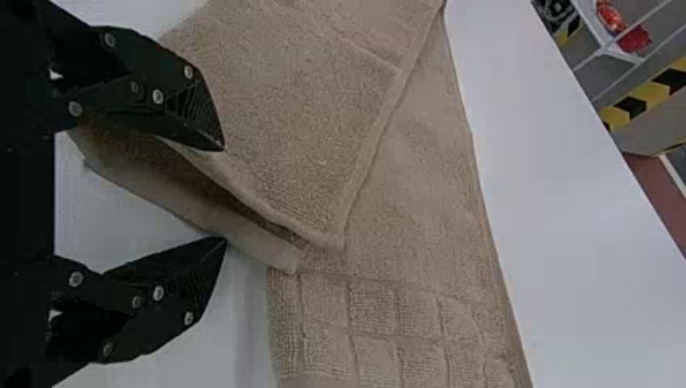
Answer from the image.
Query: What's the range from the camera to point [175, 67]? Reply in plain English.
Result: Judging by eye, point [175, 67] is 152 mm from the camera.
Query: depth of point [232, 317]
Reply in plain English.
Result: The z-distance from the camera to point [232, 317] is 181 mm.
Query: What's the distance to point [240, 136] from the camera position? Reply in plain English.
Result: From where the picture was taken, point [240, 136] is about 228 mm away.
Query: between point [513, 109] and point [659, 358] which is further from camera
Reply in plain English.
Result: Of point [513, 109] and point [659, 358], the camera is farther from point [513, 109].
Query: is the camera less than 500 mm away from point [267, 105]
Result: yes
Query: Distance of point [502, 272] from the lens? Reply in plain English.
Result: In this image, the depth of point [502, 272] is roughly 253 mm.
